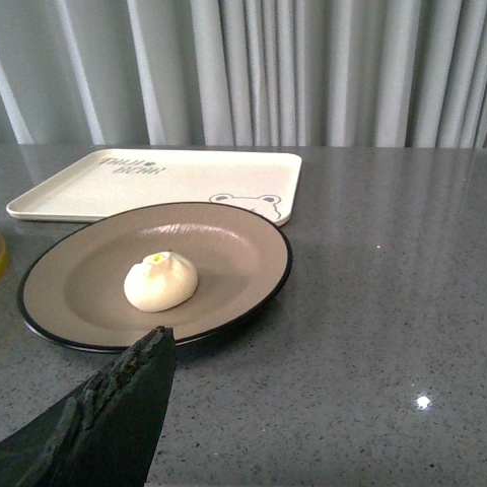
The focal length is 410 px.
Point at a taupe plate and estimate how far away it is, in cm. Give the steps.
Pixel: (72, 301)
Edges: (18, 291), (291, 260)
Size in pixels = sqrt((291 - 18)**2 + (291 - 260)**2) = 275 px
Actual size ~ 21.6 cm
Distance = focal length * actual size / size in pixels = 410 * 21.6 / 275 = 32.2 cm
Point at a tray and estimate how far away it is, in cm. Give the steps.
Pixel: (113, 182)
Edges: (40, 184), (296, 188)
Size in pixels = sqrt((296 - 40)**2 + (188 - 184)**2) = 256 px
Actual size ~ 37.3 cm
Distance = focal length * actual size / size in pixels = 410 * 37.3 / 256 = 59.7 cm
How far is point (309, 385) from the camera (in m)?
0.289
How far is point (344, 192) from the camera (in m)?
0.599
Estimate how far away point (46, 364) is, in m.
0.305
